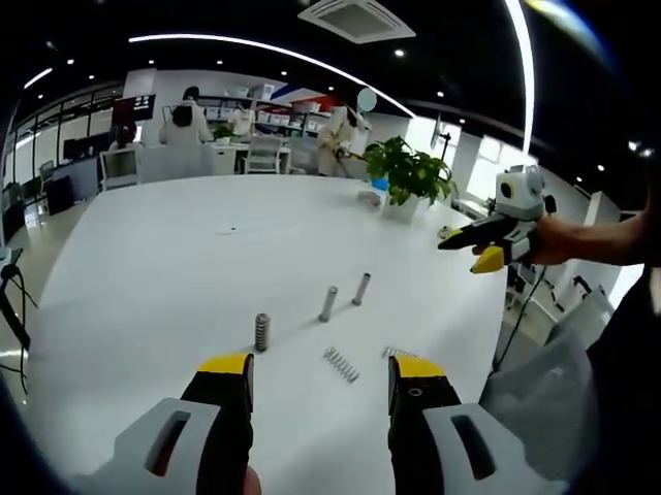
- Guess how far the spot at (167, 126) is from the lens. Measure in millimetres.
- That's 1518 millimetres.
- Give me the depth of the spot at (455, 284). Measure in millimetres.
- Depth: 494 millimetres.
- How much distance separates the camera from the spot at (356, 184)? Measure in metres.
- I'd say 1.397 metres.
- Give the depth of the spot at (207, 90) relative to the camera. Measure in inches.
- 134.7 inches from the camera.
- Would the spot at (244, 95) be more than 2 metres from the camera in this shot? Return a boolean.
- True
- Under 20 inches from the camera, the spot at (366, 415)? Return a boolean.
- True
